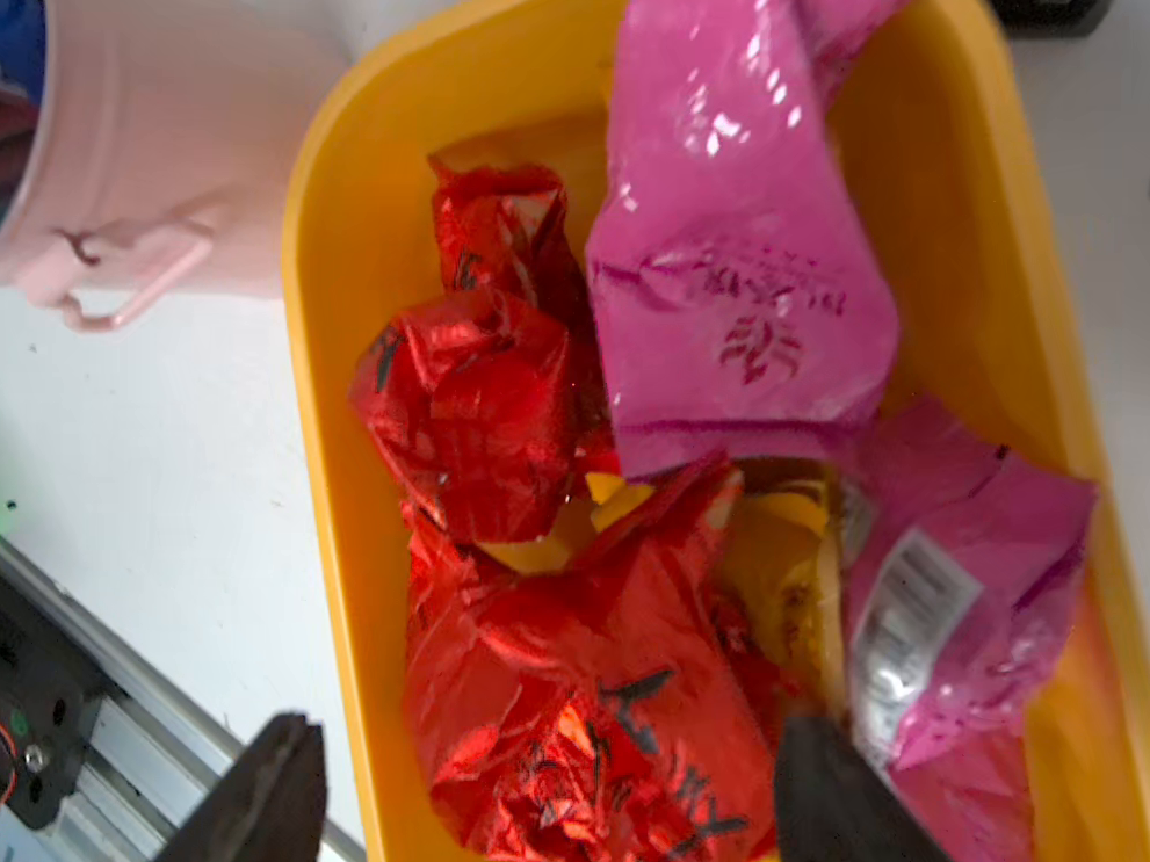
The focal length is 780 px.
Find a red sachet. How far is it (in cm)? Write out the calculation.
Pixel: (462, 397)
Endpoints: (362, 421), (572, 411)
Size in the image = √((572 - 362)² + (421 - 411)²) = 210 px
True size ≈ 4.3 cm
Depth = focal length · true size / size in the image = 780 · 4.3 / 210 = 16.0 cm
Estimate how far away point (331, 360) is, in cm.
19.5
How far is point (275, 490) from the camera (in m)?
0.276
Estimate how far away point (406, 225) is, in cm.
22.6
